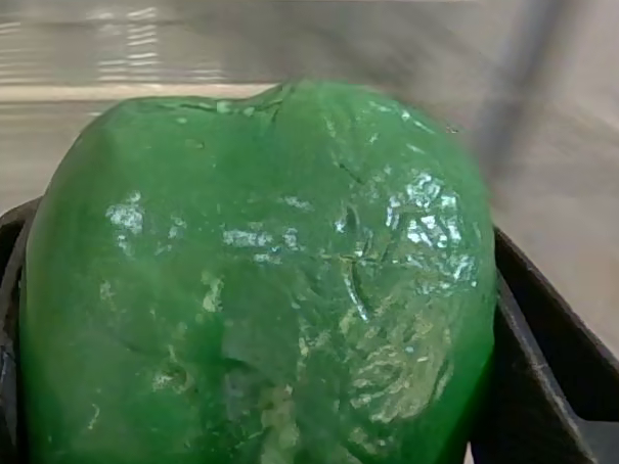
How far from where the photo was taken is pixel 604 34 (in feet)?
1.189

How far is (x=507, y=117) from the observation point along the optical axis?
16.56 inches

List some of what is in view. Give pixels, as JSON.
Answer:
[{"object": "glossy green bell pepper", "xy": [259, 330]}, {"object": "fridge drawer", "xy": [41, 128]}]

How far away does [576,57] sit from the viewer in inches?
14.92

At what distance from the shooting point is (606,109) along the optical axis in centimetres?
36.1

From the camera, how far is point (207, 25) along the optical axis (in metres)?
0.420

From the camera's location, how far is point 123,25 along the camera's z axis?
15.81 inches

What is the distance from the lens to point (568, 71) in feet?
1.262

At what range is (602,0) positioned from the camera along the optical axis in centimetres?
36.3
